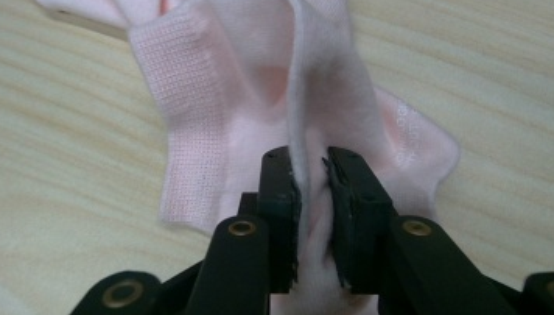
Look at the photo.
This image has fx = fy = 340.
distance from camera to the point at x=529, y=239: 0.107 meters
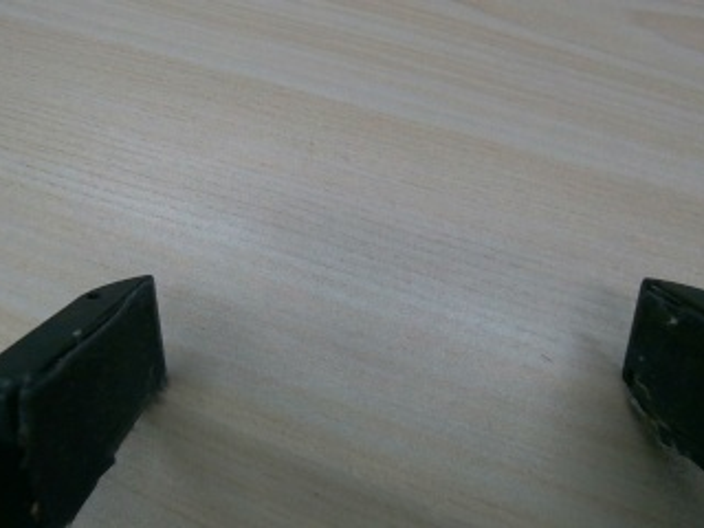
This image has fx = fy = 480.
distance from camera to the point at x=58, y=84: 0.135 meters
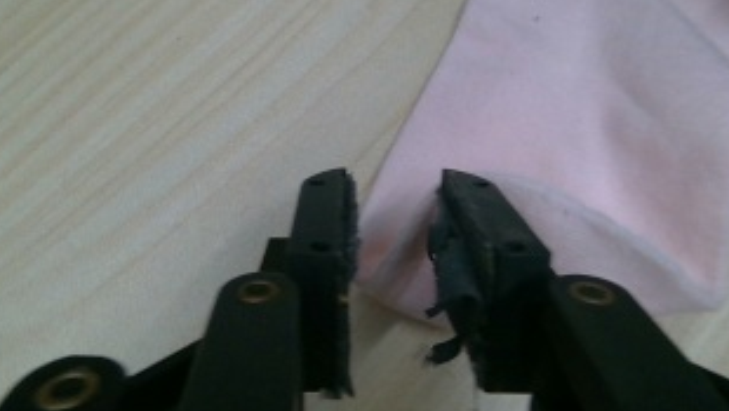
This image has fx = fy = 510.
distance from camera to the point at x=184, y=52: 0.144 meters
